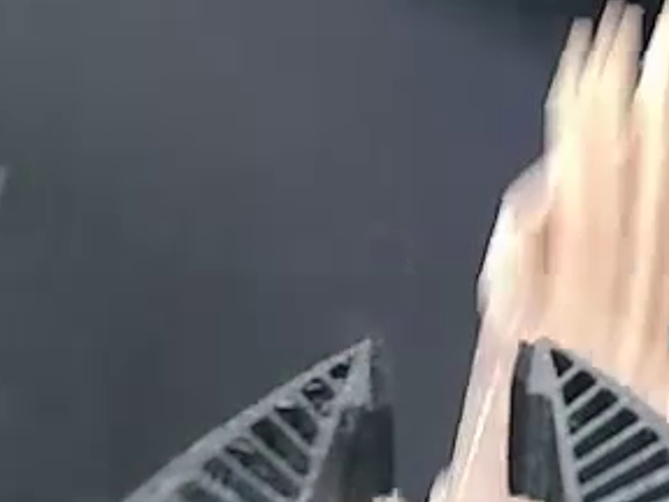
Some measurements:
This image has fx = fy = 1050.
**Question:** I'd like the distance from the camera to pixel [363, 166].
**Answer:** approximately 42.0 cm

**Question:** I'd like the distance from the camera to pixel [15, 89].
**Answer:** approximately 43.9 cm

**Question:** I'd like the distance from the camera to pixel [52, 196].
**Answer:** approximately 40.5 cm

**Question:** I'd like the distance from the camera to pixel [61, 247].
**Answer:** approximately 39.1 cm

